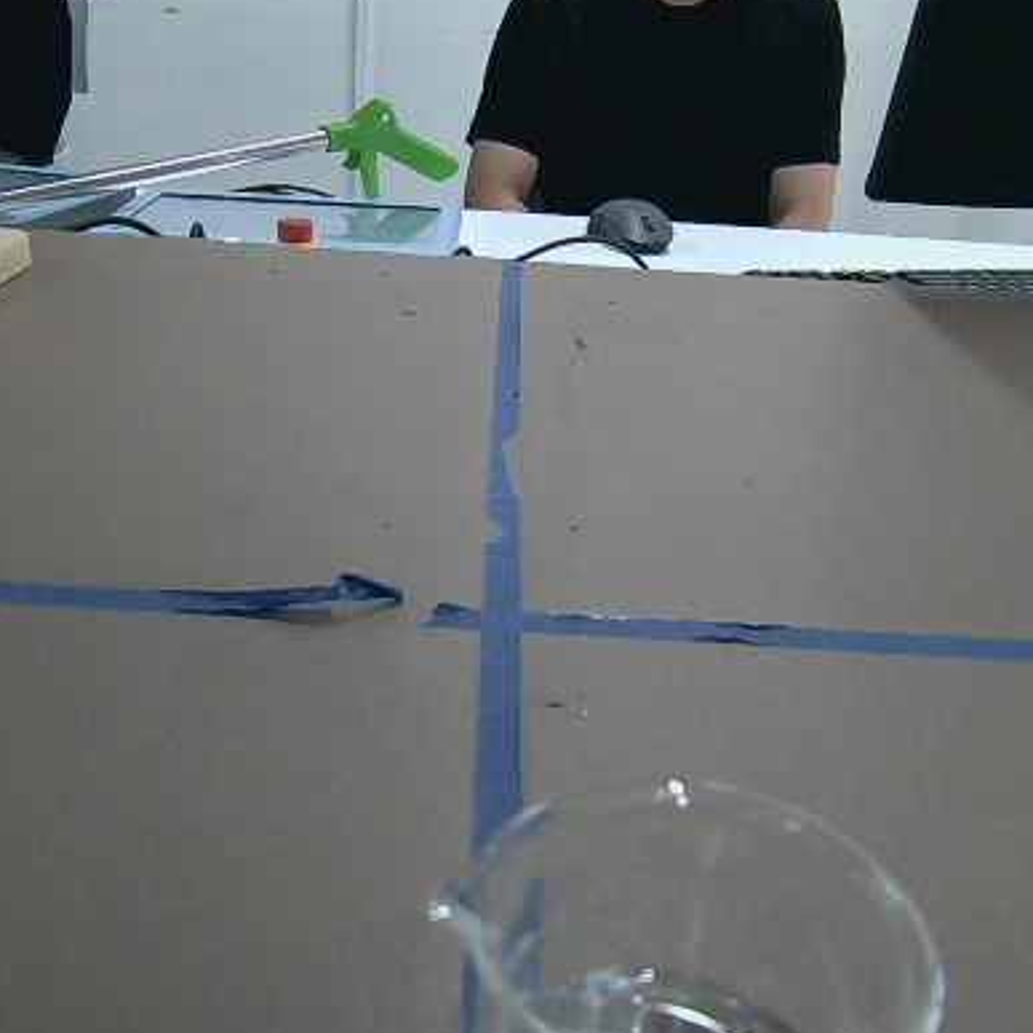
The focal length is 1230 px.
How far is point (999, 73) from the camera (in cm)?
69.1
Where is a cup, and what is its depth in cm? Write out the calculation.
Pixel: (706, 991)
Endpoints: (476, 978), (940, 978)
Size in pixels = 940 − 476 = 464 px
Actual size ≈ 7.9 cm
Depth = focal length × actual size / size in pixels = 1230 × 7.9 / 464 = 20.9 cm
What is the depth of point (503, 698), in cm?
28.1
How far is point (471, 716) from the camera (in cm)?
27.3
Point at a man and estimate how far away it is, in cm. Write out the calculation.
Pixel: (665, 70)
Endpoints: (495, 45), (841, 67)
Size in pixels = √((841 − 495)² + (67 − 45)²) = 347 px
Actual size ≈ 44.7 cm
Depth = focal length × actual size / size in pixels = 1230 × 44.7 / 347 = 158.4 cm
